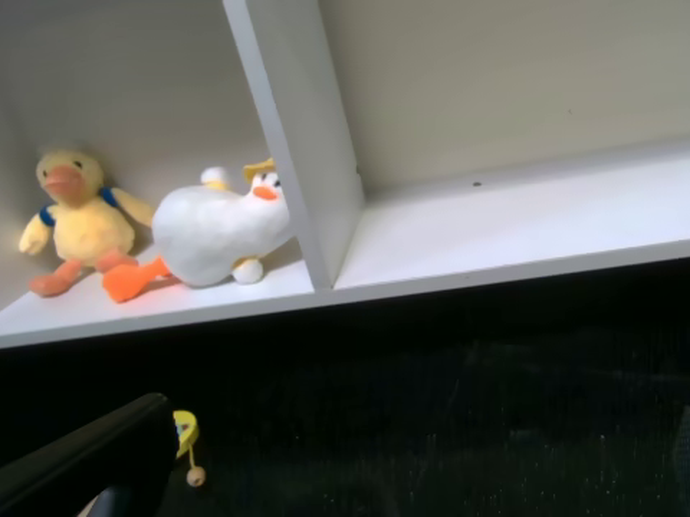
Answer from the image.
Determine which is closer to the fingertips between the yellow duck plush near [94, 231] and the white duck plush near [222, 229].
the white duck plush

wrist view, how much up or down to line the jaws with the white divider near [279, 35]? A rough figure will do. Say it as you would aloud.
sixty-three millimetres up

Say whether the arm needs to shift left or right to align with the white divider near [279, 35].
left

